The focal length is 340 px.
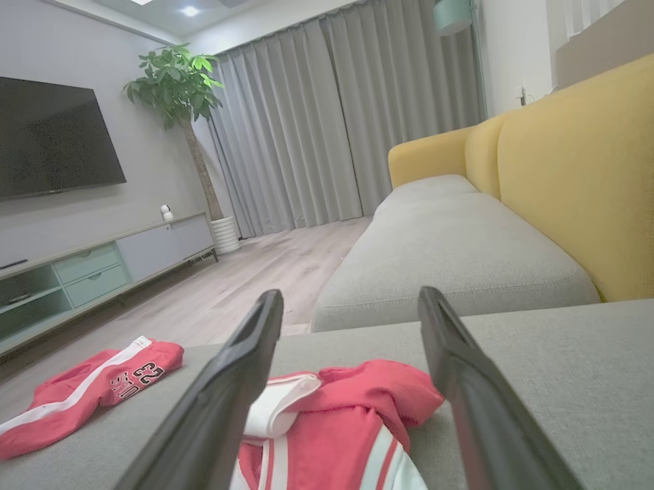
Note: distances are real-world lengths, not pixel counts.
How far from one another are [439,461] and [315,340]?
27.7 cm

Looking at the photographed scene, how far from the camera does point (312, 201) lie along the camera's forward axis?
4134 mm

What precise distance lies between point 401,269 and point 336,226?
2993mm

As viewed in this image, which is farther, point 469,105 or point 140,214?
point 469,105

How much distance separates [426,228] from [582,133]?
47.7cm

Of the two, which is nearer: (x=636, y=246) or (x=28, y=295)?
(x=636, y=246)

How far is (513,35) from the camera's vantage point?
206.8 centimetres

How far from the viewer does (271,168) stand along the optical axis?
4141mm

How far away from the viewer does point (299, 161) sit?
13.238 ft

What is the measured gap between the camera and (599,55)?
1.12 m

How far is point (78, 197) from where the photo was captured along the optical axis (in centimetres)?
254.8

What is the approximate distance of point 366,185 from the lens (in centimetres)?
392.9

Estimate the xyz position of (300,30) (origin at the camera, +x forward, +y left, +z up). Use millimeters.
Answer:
(3687, 270, 2243)

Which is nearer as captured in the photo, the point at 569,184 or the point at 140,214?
the point at 569,184

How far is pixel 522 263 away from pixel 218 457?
705mm

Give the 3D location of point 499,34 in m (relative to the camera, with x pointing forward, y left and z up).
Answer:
(2.388, -1.223, 1.495)

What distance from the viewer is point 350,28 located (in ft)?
11.70

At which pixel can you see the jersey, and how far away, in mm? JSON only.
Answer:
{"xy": [352, 422], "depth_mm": 208}
